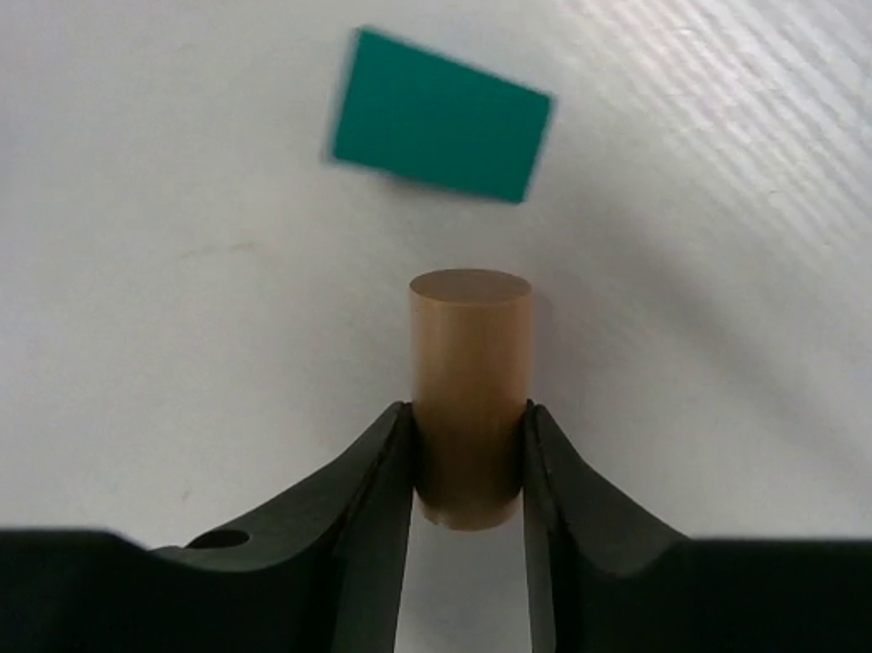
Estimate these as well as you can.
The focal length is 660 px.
From end to end, how long is the tan cylinder @ <470, 312>, in centimeters? Just the number.
5.4
Check whether the width of the teal block @ <425, 118> is under 4 centimeters. (Y/N)
Y
How far should the jaws open to grab the tan cylinder @ <470, 312>, in centimeters? Just the number.
2.2
